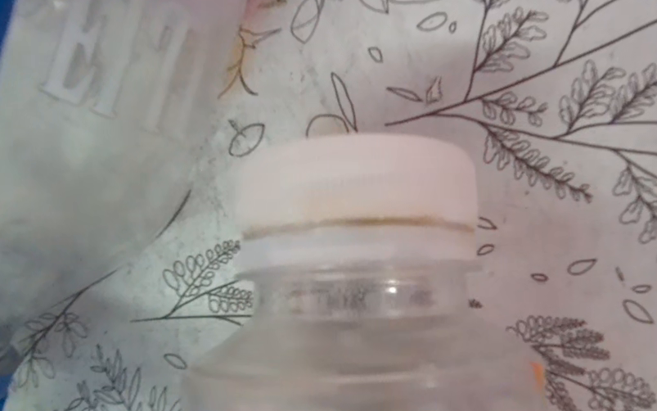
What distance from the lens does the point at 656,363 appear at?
0.106 metres

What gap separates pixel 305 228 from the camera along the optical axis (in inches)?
2.94

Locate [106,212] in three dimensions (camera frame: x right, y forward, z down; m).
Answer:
(-0.036, 0.094, 0.002)

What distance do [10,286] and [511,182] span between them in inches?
3.77

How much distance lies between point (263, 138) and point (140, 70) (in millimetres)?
43

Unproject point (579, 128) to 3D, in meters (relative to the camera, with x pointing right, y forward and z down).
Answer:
(0.054, 0.115, -0.015)

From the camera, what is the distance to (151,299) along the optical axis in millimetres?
130

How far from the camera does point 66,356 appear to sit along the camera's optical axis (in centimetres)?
13.3

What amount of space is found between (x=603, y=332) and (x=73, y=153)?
0.102 metres

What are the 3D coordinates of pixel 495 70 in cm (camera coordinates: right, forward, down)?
(3.7, 12.1, -2.7)

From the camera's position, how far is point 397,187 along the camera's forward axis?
0.242ft

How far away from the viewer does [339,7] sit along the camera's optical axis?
0.425 feet

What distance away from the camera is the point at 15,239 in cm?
8.5

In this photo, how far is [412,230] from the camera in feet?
0.242

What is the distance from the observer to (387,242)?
0.240 feet
